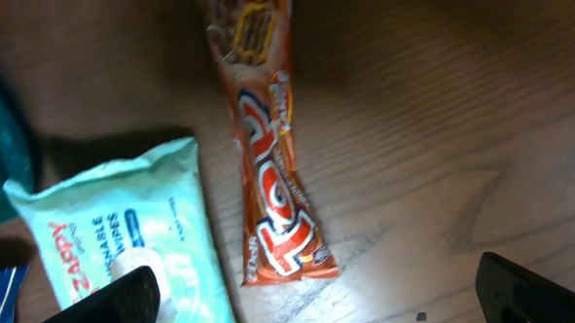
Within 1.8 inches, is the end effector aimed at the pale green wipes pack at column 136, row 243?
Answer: nope
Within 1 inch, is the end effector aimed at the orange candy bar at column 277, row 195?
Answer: yep
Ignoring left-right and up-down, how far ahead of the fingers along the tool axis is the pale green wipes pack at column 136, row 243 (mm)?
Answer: 44 millimeters along the approach axis.
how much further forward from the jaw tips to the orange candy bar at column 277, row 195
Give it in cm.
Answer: Looks like 5.7 centimeters.
